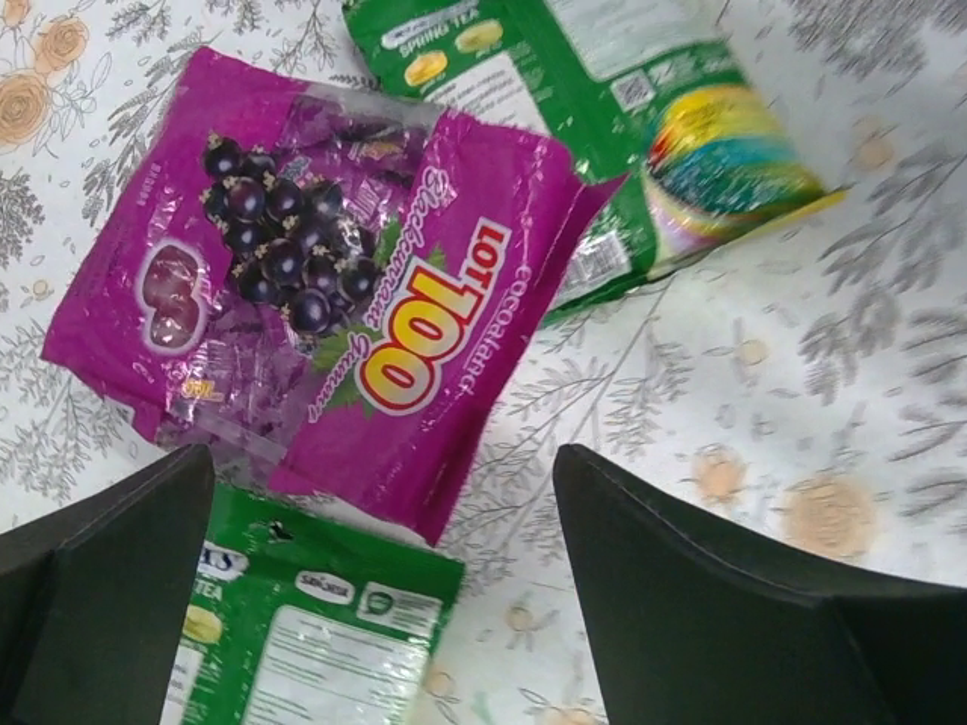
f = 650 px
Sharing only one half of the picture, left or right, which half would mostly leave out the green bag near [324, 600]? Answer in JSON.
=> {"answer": "right"}
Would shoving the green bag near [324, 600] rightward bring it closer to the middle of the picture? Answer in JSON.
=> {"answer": "yes"}
